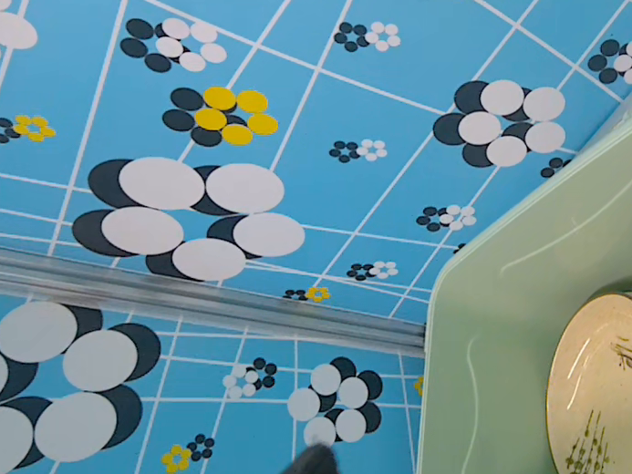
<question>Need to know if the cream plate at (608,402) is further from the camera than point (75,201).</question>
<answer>Nope.</answer>
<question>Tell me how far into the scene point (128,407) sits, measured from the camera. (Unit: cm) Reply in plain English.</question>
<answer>Seen from the camera, point (128,407) lies at a depth of 95.6 centimetres.</answer>
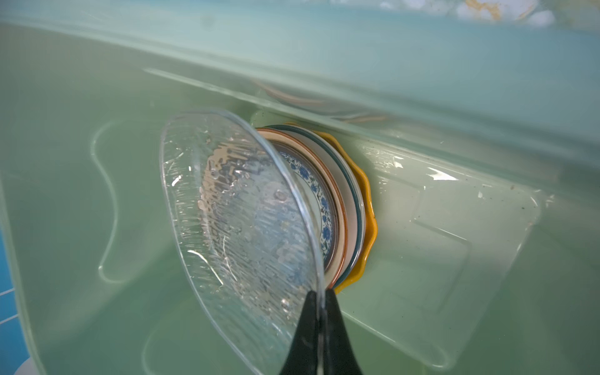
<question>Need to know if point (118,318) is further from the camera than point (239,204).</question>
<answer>Yep.</answer>
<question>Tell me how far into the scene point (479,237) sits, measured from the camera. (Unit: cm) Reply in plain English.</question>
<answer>Seen from the camera, point (479,237) lies at a depth of 19.4 centimetres.</answer>
